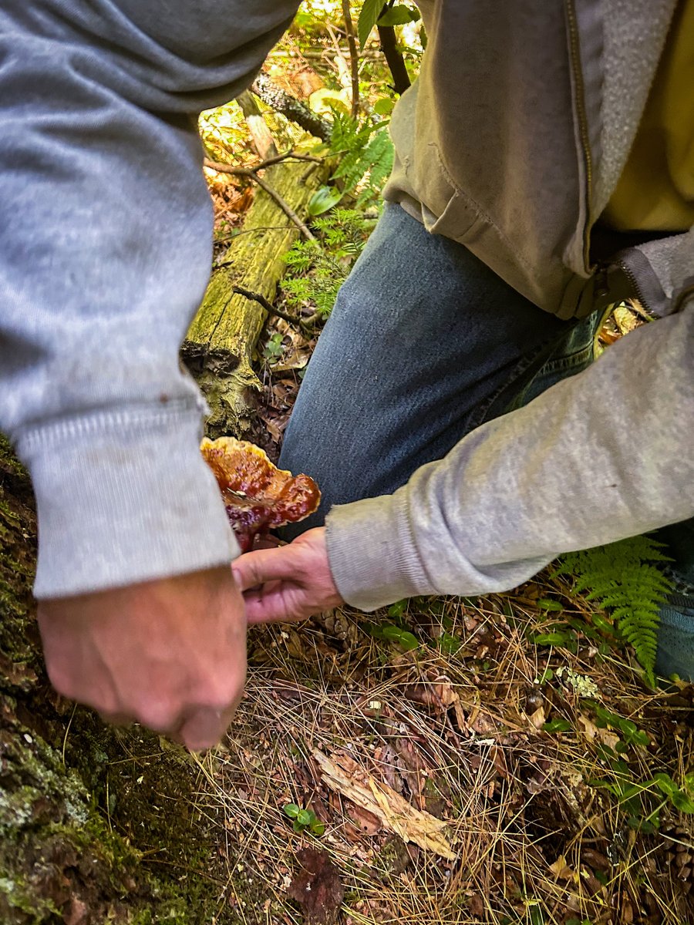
Operator: Can you tell me whether the green fern at (625,588) or point (5,33) is closer to the camera?
Robot: point (5,33)
Operator: How much distance separates the camera from the ribbed sweatshirt cuff at (123,500)? Measure in centimeters. Just the number.
Robot: 34.7
Operator: Tell me the distance from the viewpoint to point (436,613). Measure in centimeters. Just the number.
Robot: 69.5
Operator: Judging from the image, how far is the ribbed sweatshirt cuff at (123,500) from the green fern at (625,588)? Measure in centimeters. Just the number.
Robot: 50.1
